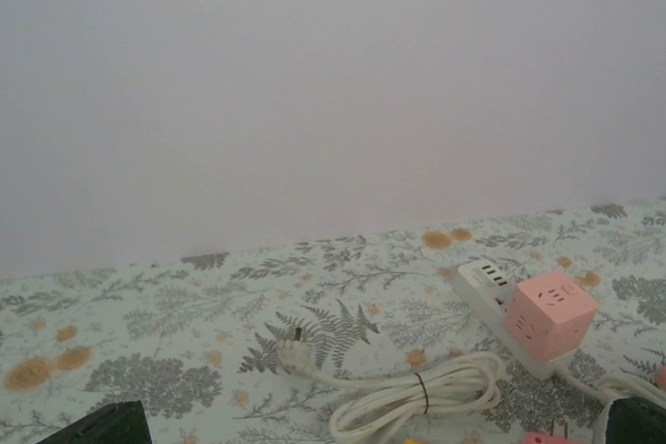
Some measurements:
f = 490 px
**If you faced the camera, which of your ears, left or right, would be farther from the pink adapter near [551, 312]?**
Right.

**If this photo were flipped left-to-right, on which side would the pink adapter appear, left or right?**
Left.

